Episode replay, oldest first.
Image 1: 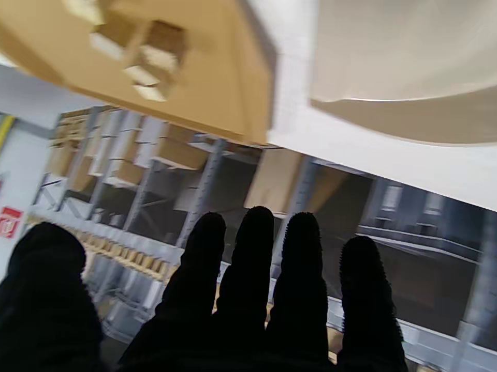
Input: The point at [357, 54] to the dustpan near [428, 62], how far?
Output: 5.5 centimeters
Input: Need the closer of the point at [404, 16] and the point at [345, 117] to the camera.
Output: The point at [404, 16]
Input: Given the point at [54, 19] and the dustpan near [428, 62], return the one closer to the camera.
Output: The dustpan near [428, 62]
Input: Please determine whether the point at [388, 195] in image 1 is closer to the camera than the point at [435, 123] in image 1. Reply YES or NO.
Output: NO
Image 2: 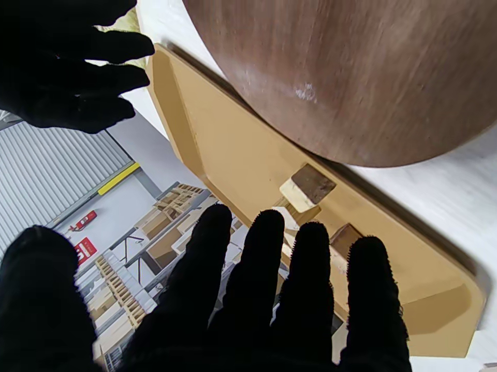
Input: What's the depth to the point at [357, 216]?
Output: 22.2 centimeters
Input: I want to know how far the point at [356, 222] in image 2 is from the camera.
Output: 23.0 centimeters
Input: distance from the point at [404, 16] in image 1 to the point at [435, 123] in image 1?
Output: 12.5 centimeters
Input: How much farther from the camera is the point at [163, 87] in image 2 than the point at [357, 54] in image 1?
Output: 7.3 centimeters
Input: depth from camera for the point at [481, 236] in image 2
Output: 15.9 centimeters
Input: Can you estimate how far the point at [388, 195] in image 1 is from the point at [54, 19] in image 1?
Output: 54.0 centimeters
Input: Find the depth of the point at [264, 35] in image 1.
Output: 25.0 centimeters
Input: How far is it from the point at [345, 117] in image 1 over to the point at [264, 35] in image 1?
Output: 12.9 centimeters
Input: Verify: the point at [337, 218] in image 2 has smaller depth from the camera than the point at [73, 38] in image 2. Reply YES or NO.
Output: NO
